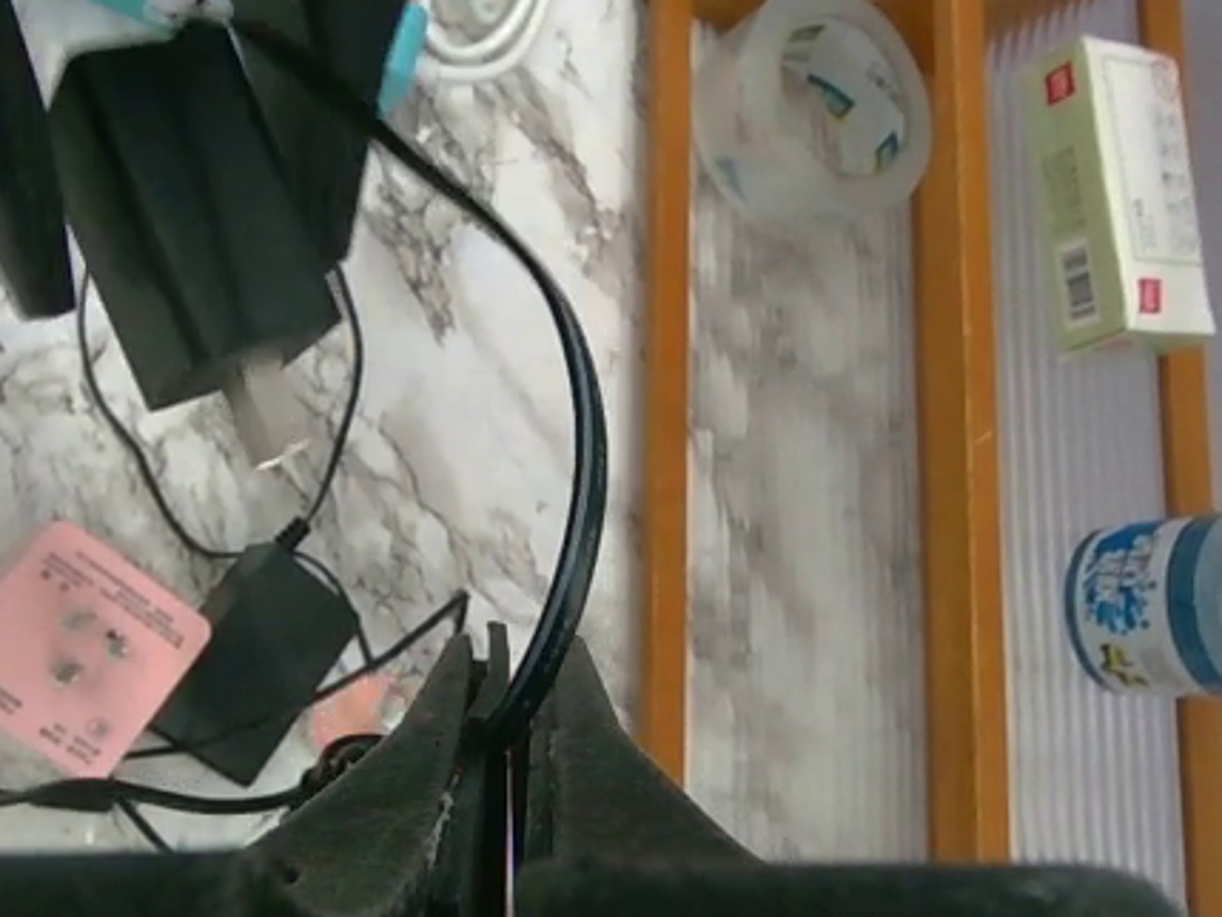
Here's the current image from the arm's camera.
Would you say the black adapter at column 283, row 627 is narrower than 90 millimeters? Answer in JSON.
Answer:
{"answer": true}
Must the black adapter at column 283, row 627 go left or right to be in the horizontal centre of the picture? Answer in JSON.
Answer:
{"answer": "right"}
